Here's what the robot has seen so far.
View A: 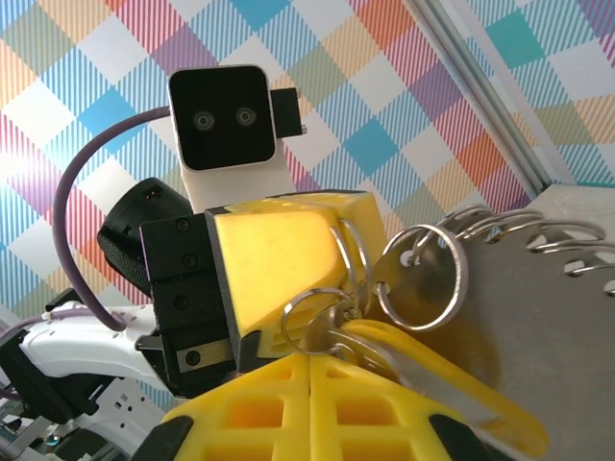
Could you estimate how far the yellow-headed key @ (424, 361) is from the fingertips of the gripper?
Estimated at 2.8 cm.
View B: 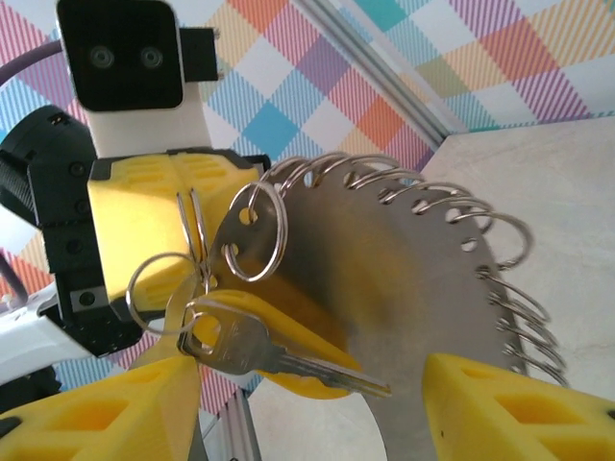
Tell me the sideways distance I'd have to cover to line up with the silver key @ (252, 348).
For the silver key @ (252, 348): 1.4 cm to the left.
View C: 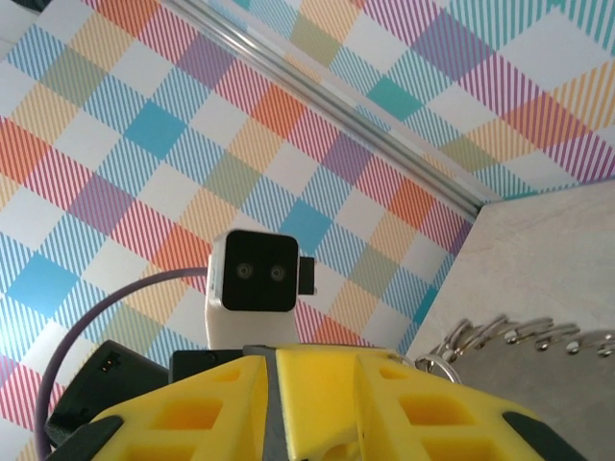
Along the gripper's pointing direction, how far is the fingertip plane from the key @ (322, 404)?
Estimated 1.1 cm.
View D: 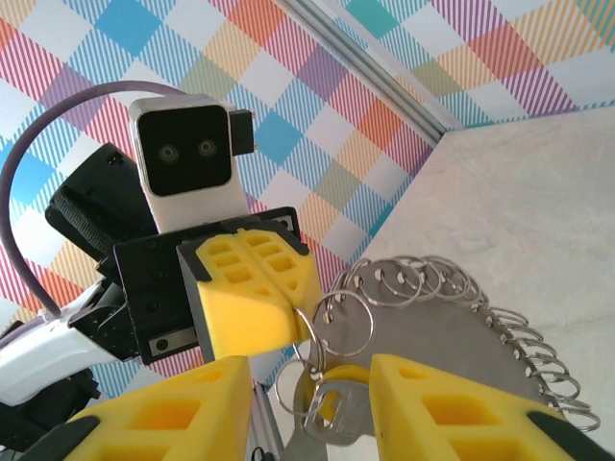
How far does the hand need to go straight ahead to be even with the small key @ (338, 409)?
1.9 cm along the approach axis.
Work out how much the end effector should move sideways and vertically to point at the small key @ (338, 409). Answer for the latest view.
Needs 1.0 cm to the right and 3.7 cm down to point at the small key @ (338, 409).
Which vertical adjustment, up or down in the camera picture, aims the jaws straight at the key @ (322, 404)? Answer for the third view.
The answer is down.
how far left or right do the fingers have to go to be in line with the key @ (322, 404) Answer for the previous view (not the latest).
It comes to 0.4 cm to the right.
